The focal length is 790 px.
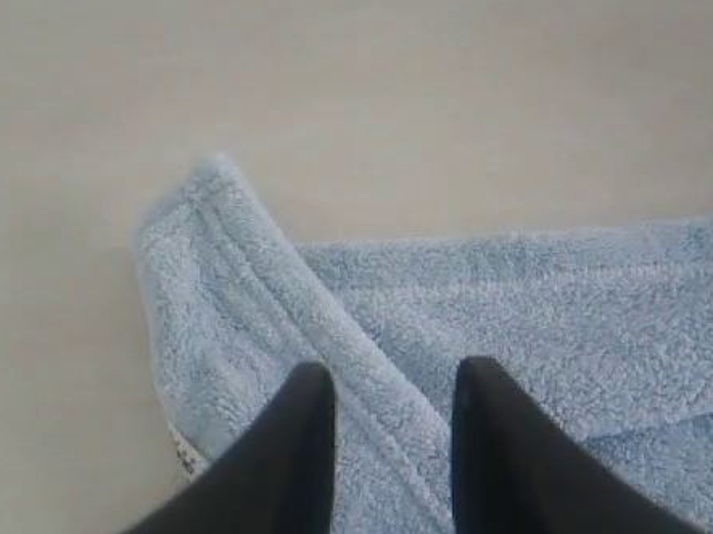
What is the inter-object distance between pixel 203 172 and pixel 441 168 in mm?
97

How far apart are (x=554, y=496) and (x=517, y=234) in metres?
0.240

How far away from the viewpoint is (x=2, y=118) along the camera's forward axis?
1.186 feet

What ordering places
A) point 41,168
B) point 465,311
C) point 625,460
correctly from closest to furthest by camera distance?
point 625,460
point 465,311
point 41,168

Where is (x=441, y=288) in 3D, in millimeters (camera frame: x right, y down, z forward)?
(33, 8, 304)

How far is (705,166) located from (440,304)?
124mm

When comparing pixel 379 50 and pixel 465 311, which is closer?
pixel 465 311

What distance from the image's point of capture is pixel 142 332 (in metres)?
0.307

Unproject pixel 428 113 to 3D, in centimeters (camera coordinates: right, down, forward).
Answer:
(3.1, -6.7, 34.1)

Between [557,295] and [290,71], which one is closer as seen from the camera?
[557,295]

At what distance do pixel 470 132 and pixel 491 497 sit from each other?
0.258 meters

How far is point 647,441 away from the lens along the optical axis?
262 millimetres

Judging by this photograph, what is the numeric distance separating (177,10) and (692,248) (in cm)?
25.8

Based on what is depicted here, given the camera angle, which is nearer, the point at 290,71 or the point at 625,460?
the point at 625,460

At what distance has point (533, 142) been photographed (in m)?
0.329

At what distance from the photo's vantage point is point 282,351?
283 mm

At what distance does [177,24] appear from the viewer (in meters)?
0.378

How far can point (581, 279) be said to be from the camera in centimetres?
30.0

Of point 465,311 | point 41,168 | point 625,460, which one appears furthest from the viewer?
point 41,168

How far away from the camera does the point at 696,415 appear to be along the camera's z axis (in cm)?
26.5

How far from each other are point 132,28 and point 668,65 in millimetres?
247

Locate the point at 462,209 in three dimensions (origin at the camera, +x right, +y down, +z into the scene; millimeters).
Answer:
(43, -23, 318)

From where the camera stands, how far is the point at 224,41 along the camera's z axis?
37.0 centimetres
